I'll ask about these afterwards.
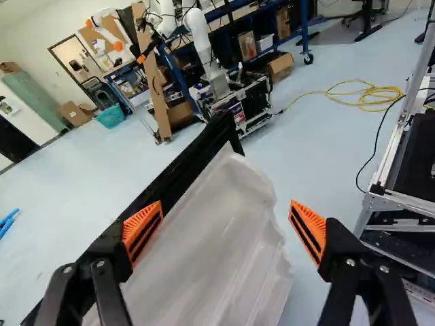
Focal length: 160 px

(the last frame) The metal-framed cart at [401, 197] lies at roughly 0.32 meters from the camera.
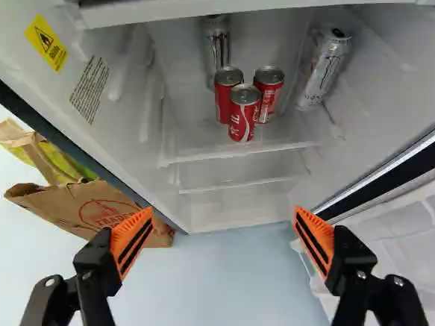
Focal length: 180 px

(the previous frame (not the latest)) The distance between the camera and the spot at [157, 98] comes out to 1.84 meters.
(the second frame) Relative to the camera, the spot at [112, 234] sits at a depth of 0.13 meters.
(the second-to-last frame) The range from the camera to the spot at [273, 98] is 1.96 meters.
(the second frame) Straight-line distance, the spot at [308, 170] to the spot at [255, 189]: 0.24 meters.
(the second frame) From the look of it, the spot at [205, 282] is 0.58 meters from the camera.
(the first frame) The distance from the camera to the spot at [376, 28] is 2.36 meters.
